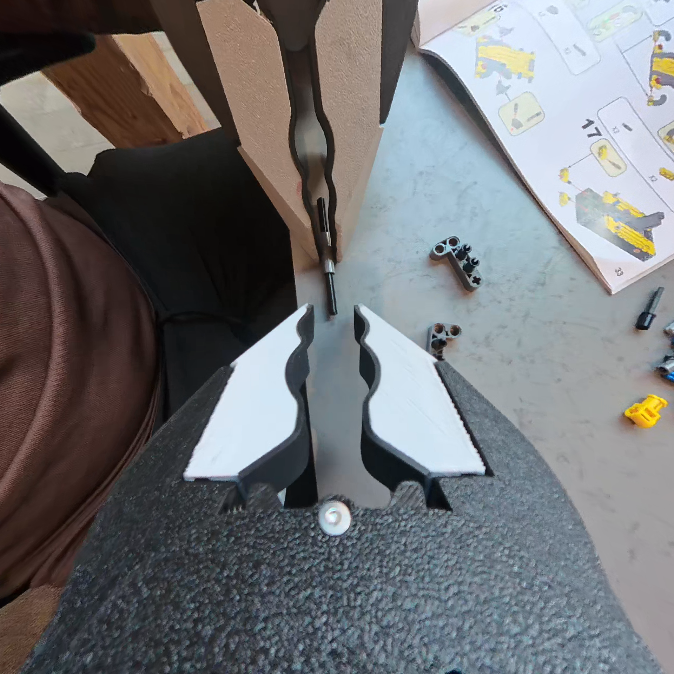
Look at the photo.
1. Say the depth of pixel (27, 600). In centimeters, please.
Approximately 81.3 centimeters.
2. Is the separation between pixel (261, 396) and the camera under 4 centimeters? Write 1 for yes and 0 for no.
0
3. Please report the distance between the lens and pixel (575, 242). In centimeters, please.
Approximately 15.1 centimeters.
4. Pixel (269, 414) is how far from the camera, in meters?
Approximately 0.077 meters.
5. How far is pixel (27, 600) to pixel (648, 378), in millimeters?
Approximately 1446 millimeters.
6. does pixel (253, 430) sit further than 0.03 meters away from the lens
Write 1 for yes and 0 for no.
1
